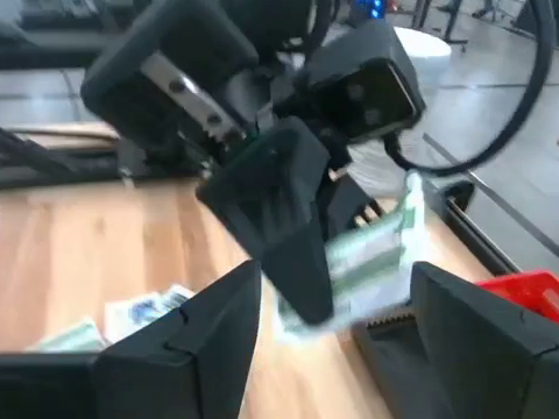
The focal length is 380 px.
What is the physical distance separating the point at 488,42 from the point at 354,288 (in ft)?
18.13

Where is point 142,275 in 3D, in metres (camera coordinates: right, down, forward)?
(-0.147, 0.071, 0.417)

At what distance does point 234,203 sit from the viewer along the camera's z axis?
0.16m

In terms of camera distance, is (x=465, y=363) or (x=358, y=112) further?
(x=358, y=112)

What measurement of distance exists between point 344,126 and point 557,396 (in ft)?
0.51

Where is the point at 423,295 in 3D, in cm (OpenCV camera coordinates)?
(3.7, 2.2, 9.5)

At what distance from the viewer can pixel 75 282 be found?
0.40 m

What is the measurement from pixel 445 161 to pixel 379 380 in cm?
226.7

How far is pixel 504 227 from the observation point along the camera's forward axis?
187.8 centimetres

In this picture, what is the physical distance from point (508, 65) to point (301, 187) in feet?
15.43

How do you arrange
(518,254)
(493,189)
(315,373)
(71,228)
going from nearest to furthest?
(315,373) < (71,228) < (518,254) < (493,189)

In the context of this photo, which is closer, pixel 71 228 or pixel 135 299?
pixel 135 299

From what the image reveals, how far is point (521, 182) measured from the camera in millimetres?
2227

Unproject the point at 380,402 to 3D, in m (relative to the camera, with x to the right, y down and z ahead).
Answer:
(0.089, 0.169, 0.326)

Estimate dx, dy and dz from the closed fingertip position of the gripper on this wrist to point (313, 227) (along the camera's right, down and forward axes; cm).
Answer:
(-0.3, -1.1, 4.3)

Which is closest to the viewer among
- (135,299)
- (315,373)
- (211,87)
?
(211,87)

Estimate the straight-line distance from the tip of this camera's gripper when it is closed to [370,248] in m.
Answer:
0.05

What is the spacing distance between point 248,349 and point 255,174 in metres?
0.09

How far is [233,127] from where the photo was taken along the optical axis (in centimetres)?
15.9

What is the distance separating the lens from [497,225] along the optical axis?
1.89 m

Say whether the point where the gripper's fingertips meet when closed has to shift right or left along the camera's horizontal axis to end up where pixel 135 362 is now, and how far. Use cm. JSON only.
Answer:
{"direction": "left", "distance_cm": 3.3}

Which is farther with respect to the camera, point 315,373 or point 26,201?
point 26,201

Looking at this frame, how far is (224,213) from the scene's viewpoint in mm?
157

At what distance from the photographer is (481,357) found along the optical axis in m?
0.07

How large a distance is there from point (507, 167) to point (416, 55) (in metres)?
2.34

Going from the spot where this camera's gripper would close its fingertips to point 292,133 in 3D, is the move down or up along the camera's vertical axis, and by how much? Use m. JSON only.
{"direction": "up", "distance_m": 0.052}

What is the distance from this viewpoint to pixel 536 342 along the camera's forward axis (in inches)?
2.33
